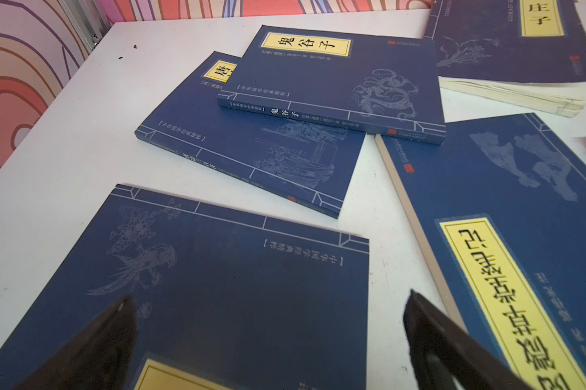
Lateral shift needed to align the end effector with the cover located at (297,158)? 0.9 in right.
Question for the scene: gripper goes 10 in ahead in its facing direction — is the cover located at (297,158) still beyond it? Reply YES or NO. NO
to reach the labelled book located at (359,82) the gripper should move how much each direction in its frame Approximately 3.3 in right, 1.3 in up and 7.2 in forward.
Work out how much the end effector should move sideways and vertically to point at the dark book located at (511,40). Jog 9.4 in right and 2.5 in up.
how far in front of the tool tip is the dark book located at (511,40), along the approach 8.8 in more.
